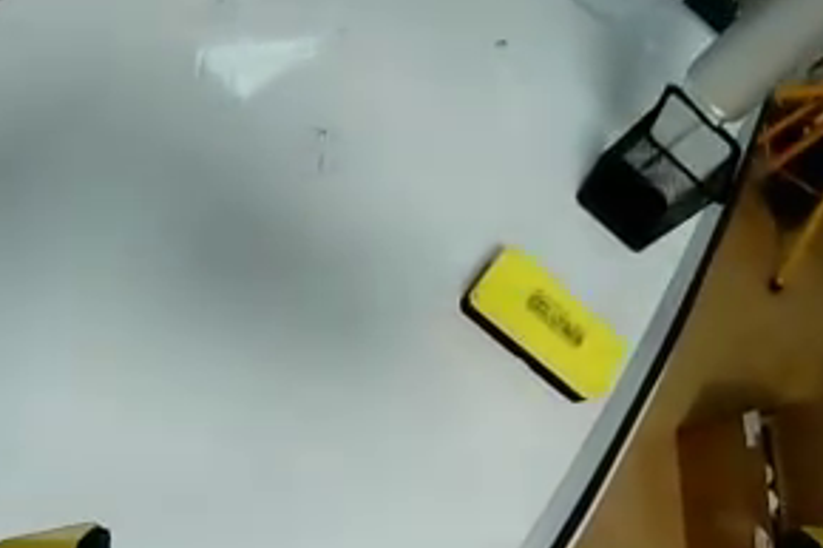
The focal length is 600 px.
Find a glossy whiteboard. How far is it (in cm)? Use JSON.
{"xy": [129, 265], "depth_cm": 31.9}
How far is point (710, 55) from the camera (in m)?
0.35
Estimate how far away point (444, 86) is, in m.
0.46
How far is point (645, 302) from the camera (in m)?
0.45
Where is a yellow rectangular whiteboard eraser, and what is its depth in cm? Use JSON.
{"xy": [512, 302], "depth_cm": 37.6}
